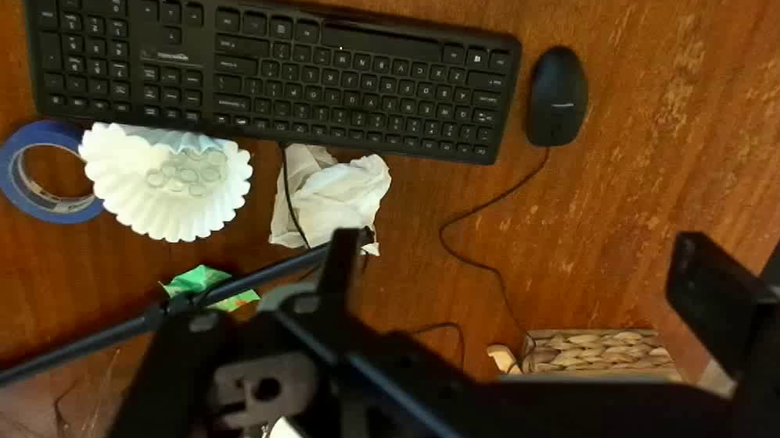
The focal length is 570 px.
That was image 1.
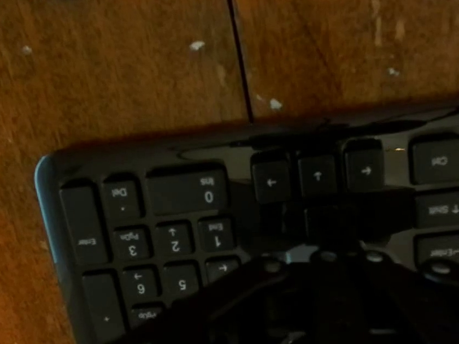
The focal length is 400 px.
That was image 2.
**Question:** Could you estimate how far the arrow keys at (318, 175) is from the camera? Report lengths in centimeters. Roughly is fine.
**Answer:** 16

